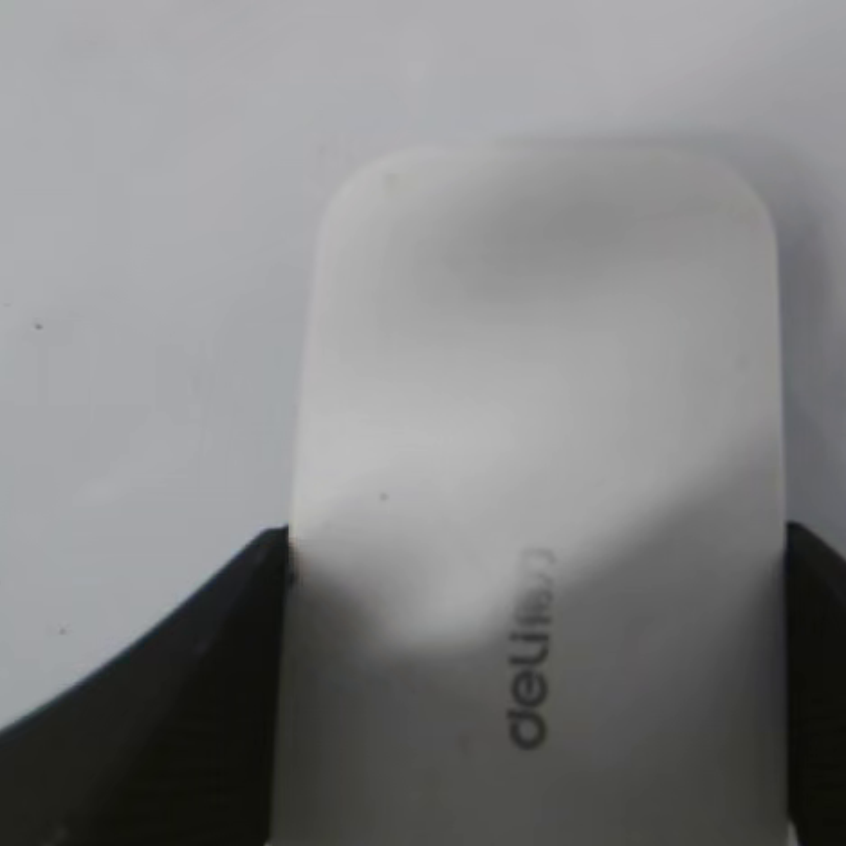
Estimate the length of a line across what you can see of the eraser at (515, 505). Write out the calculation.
True size ≈ 6.0 cm
Endpoints: (293, 505), (783, 505)
Size in the image = 783 − 293 = 490 px
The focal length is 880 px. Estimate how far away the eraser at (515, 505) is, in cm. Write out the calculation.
Depth = focal length × true size / size in the image = 880 × 6.0 / 490 = 10.8 cm
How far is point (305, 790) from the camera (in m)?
0.10
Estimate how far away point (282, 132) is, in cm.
16.5
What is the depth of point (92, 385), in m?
0.16
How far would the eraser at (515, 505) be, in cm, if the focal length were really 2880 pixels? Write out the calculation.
Depth = focal length × true size / size in the image = 2880 × 6.0 / 490 = 35.3 cm
